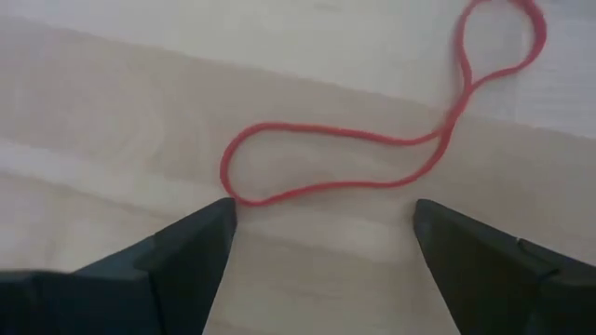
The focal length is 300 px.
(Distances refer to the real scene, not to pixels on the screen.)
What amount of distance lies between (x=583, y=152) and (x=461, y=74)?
0.048 metres

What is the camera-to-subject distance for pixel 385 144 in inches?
3.99

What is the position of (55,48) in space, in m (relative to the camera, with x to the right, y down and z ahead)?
(-0.084, -0.041, 0.105)

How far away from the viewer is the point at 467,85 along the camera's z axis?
10.4cm

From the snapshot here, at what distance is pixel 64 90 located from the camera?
0.338 feet

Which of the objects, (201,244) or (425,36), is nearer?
(201,244)

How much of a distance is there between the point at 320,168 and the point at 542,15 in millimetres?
97

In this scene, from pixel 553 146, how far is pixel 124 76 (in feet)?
0.487

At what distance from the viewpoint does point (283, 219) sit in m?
0.098

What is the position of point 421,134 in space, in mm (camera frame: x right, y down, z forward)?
(42, -11, 102)

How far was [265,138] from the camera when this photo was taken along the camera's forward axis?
0.333ft

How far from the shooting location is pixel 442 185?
0.100 m

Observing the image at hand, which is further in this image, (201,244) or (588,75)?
(588,75)

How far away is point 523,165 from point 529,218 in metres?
0.018

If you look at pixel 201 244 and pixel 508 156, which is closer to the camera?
pixel 201 244

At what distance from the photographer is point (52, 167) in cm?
10.0

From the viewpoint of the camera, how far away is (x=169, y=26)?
0.347 ft
